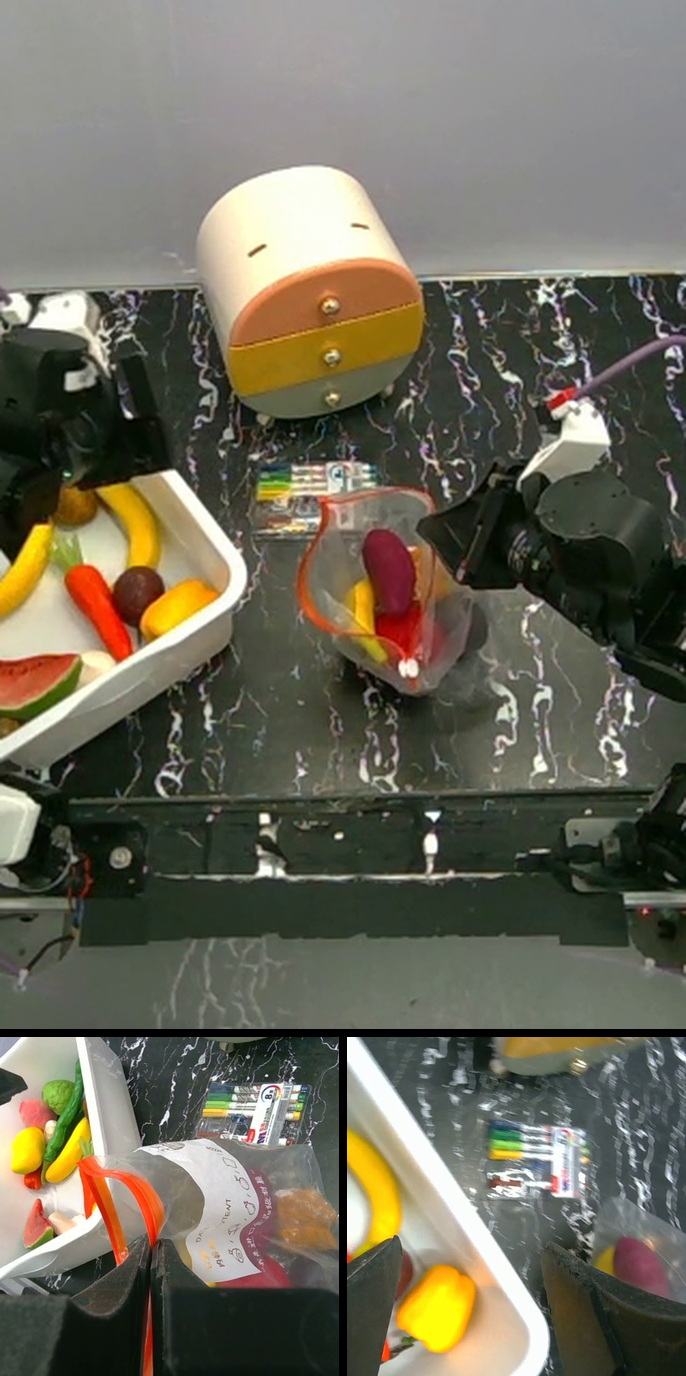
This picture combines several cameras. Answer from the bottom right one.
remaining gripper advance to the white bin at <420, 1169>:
8.7 centimeters
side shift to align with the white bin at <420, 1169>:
Left 3.9 centimeters
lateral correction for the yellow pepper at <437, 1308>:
Left 3.5 centimeters
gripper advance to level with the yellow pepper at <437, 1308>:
3.9 centimeters
